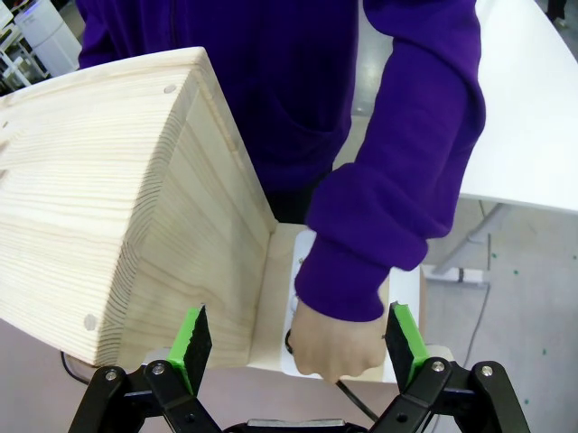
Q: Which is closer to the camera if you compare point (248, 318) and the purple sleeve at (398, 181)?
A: purple sleeve at (398, 181)
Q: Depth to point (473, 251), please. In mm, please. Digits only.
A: 1309
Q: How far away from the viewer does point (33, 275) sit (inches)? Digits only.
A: 5.6
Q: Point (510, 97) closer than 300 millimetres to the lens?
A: No.
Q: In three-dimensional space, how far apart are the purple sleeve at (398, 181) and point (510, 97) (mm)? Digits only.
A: 586
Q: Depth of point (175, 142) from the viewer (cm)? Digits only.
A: 17.9
